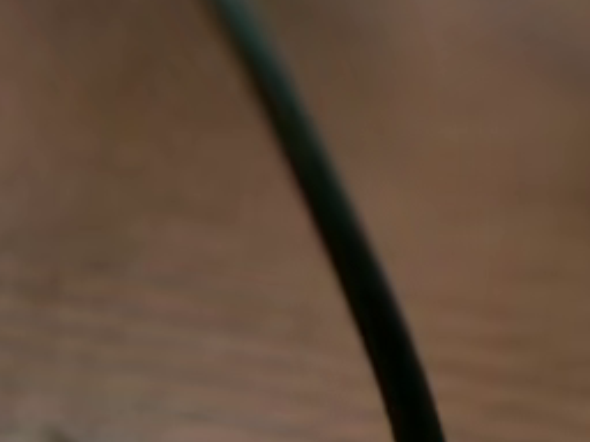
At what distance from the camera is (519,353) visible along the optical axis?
1.163 feet

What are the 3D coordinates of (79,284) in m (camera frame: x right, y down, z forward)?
(-0.079, 0.024, 0.303)

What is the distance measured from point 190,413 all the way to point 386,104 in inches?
6.32

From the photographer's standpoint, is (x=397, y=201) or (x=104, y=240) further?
(x=397, y=201)

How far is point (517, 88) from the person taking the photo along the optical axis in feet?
1.224

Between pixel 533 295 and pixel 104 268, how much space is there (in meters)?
0.198

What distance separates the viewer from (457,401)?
0.342 meters

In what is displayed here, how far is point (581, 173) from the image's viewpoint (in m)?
0.379

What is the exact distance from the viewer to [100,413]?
29.9cm

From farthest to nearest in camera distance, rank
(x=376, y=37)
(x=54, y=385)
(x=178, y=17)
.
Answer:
1. (x=376, y=37)
2. (x=178, y=17)
3. (x=54, y=385)

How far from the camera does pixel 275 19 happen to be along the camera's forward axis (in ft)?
1.112

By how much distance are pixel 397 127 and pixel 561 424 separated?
0.169 meters

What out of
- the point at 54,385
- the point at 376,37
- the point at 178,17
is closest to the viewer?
the point at 54,385

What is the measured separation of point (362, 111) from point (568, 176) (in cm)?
11.8

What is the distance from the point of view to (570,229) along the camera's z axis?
372 millimetres

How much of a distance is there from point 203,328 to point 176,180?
0.061 m

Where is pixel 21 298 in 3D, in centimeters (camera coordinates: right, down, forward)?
(-9.7, 2.8, 29.7)

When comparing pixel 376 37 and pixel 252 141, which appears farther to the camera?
pixel 376 37

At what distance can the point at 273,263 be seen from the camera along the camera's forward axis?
1.068 feet

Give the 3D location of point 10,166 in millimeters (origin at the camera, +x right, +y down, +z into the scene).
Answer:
(-102, -20, 302)

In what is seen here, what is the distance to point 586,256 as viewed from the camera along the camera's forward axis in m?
0.373

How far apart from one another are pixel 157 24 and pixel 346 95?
0.084 m

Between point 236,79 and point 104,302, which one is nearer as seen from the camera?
point 104,302
